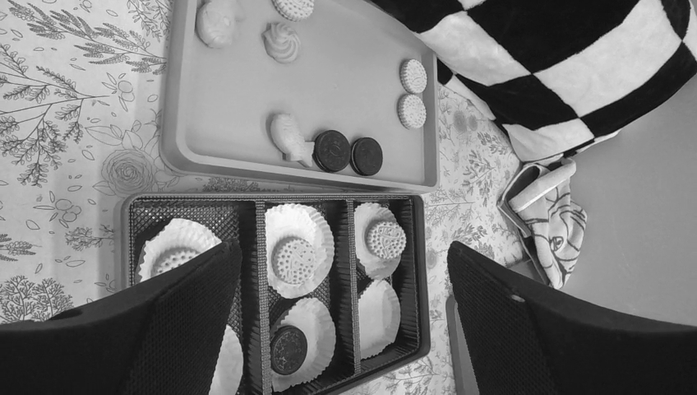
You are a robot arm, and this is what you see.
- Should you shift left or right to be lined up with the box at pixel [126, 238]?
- Left, no doubt.
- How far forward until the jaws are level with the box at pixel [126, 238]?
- 5.9 cm.
